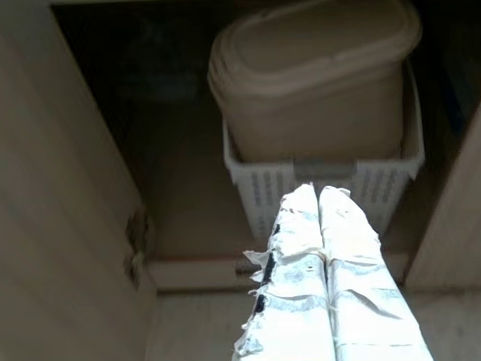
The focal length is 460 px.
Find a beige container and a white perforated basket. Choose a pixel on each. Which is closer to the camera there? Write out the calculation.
Beige container: pixel (308, 57), depth ≈ 49.7 cm
White perforated basket: pixel (373, 178), depth ≈ 59.6 cm
Depths: 49.7 < 59.6
Closer: beige container
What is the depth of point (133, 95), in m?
0.954
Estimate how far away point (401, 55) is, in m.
0.501
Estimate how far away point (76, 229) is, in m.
0.477
